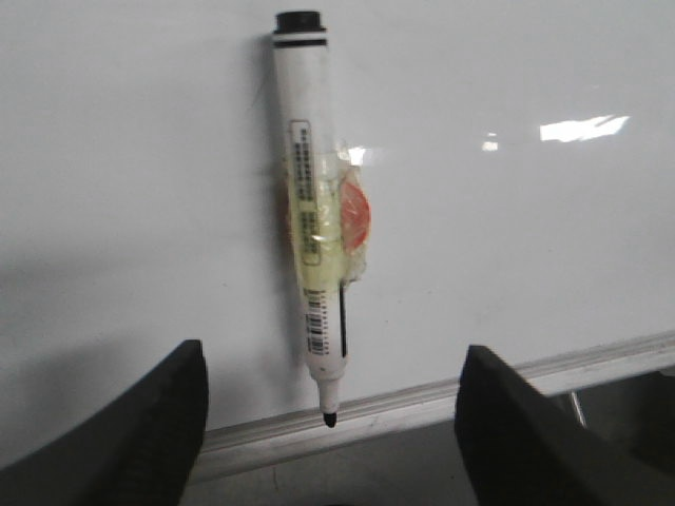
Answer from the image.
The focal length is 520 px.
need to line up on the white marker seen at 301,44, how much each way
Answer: Approximately 0.9 centimetres left and 7.0 centimetres up.
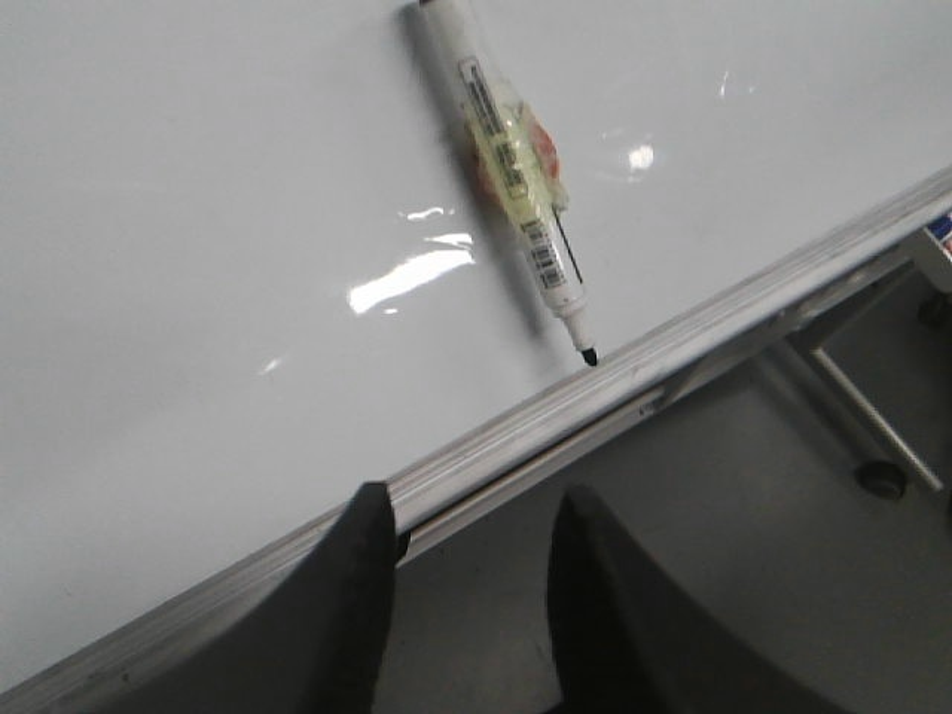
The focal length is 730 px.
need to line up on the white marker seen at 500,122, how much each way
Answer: Approximately 0.9 centimetres right and 5.2 centimetres up.
